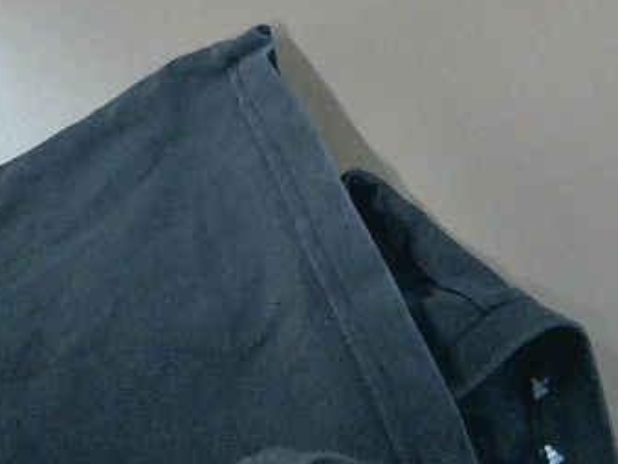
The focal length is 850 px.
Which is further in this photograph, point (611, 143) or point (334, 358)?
point (611, 143)

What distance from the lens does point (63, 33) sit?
345 millimetres

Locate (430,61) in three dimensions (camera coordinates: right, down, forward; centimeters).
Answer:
(4.3, -6.1, 30.7)

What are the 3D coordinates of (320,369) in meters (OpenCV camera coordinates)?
(0.003, 0.041, 0.252)

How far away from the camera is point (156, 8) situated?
1.118 feet

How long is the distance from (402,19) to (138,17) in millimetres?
107

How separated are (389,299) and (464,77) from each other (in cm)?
9.3

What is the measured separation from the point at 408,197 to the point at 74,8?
6.55 inches

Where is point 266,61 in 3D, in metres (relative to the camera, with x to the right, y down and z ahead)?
(-0.015, -0.060, 0.300)

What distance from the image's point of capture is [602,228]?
27.3cm

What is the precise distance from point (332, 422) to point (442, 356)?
3.7 centimetres

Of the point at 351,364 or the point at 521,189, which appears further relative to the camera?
the point at 521,189

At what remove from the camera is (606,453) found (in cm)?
23.4

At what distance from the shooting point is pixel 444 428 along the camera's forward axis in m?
0.236

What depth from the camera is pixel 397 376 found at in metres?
0.244

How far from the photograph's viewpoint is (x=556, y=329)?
240mm

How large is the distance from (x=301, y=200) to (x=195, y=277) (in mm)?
43

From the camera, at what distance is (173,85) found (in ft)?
1.015

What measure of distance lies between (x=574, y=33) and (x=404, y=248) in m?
0.099

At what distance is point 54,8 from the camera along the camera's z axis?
35.1 cm
